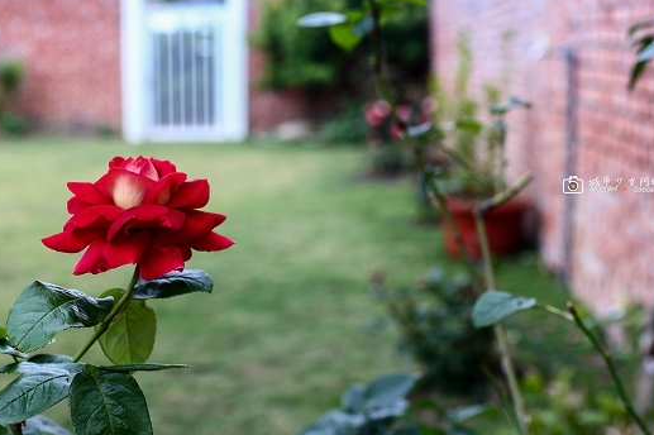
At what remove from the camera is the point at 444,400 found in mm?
2419

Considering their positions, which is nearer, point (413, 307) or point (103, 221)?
point (103, 221)

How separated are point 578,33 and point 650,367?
1480mm

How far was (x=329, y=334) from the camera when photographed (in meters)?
2.97

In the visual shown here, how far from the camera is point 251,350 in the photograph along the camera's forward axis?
282cm

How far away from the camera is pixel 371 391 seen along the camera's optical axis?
1113mm

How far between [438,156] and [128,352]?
18.5 feet

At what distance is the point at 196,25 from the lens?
986 centimetres

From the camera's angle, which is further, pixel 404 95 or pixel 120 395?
pixel 404 95

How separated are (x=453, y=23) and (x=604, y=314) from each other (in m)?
4.32

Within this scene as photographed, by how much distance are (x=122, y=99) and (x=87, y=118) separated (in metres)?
0.53

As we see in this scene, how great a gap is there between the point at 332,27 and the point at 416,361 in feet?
5.67

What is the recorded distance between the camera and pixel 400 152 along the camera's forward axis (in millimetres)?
6550

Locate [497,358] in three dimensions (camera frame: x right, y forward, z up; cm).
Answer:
(53, 257, -44)

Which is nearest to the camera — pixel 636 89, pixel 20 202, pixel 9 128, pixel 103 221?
pixel 103 221

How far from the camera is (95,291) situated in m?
3.37

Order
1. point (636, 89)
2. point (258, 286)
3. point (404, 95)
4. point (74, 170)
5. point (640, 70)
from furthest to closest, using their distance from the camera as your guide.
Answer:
point (404, 95) → point (74, 170) → point (258, 286) → point (636, 89) → point (640, 70)

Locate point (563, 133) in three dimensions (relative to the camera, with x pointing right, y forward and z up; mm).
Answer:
(992, 3423, 353)

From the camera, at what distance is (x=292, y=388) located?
8.16 feet

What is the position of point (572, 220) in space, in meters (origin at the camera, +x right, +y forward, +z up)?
(1.01, 3.39, -0.01)

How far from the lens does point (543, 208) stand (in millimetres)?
3928

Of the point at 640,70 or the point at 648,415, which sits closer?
the point at 640,70

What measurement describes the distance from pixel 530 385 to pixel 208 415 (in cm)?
93
